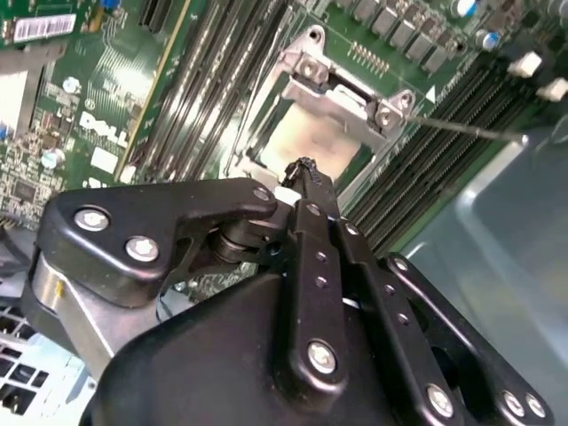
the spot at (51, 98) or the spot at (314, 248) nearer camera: spot at (314, 248)
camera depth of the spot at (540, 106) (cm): 18
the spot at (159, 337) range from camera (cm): 6
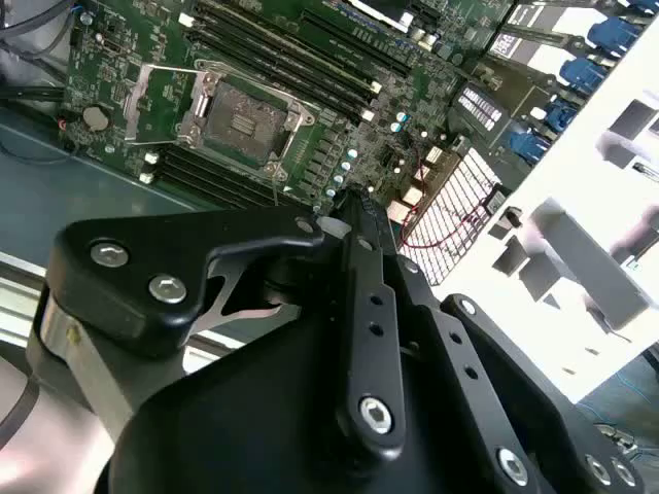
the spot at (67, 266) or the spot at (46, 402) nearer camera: spot at (67, 266)
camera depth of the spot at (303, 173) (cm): 36
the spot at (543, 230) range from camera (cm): 40
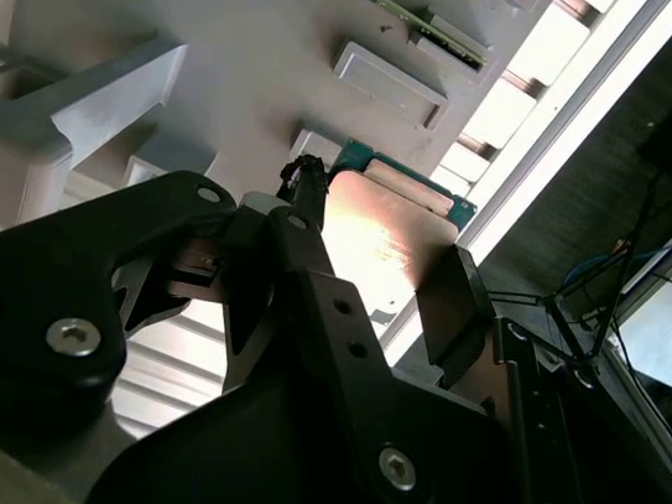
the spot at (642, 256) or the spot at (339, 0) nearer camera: spot at (339, 0)
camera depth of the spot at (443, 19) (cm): 23
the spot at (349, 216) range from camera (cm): 14
